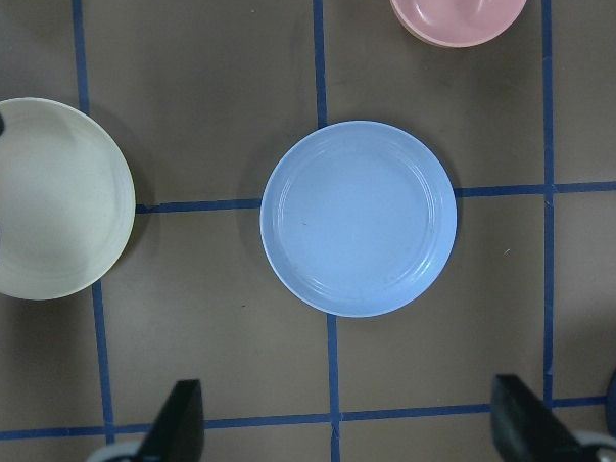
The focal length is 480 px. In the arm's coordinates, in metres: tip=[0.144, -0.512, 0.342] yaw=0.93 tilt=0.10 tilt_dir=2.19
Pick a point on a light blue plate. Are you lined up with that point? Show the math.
Light blue plate: pixel (360, 205)
Going straight down, the gripper lands at: (312, 265)
Gap right in the picture ≈ 0.052 m
Gap up in the picture ≈ 0.061 m
Picture right, in the arm's axes = (cos(yaw), sin(yaw)) = (cos(0.93), sin(0.93)) = (0.598, 0.802)
Picture up, in the arm's axes = (-sin(yaw), cos(yaw)) = (-0.802, 0.598)
Move = gap right × picture right + gap up × picture up = 0.052 × (0.598, 0.802) + 0.061 × (-0.802, 0.598) = (-0.018, 0.078) m
Goal = tip + move = (0.144, -0.512) + (-0.018, 0.078) = (0.126, -0.434) m
Length of the move = √((-0.018)² + 0.078²) = 0.080 m
Lined up (within 0.02 m)? 0.080 ≥ 0.02, so no
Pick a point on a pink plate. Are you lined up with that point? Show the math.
Pink plate: pixel (445, 7)
Going straight down, the gripper lands at: (312, 265)
Gap right in the picture ≈ 0.142 m
Gap up in the picture ≈ 0.261 m
Picture right, in the arm's axes = (cos(yaw), sin(yaw)) = (cos(0.93), sin(0.93)) = (0.598, 0.802)
Picture up, in the arm's axes = (-sin(yaw), cos(yaw)) = (-0.802, 0.598)
Move = gap right × picture right + gap up × picture up = 0.142 × (0.598, 0.802) + 0.261 × (-0.802, 0.598) = (-0.124, 0.270) m
Goal = tip + move = (0.144, -0.512) + (-0.124, 0.270) = (0.020, -0.242) m
Length of the move = √((-0.124)² + 0.270²) = 0.297 m
Lined up (within 0.02 m)? 0.297 ≥ 0.02, so no
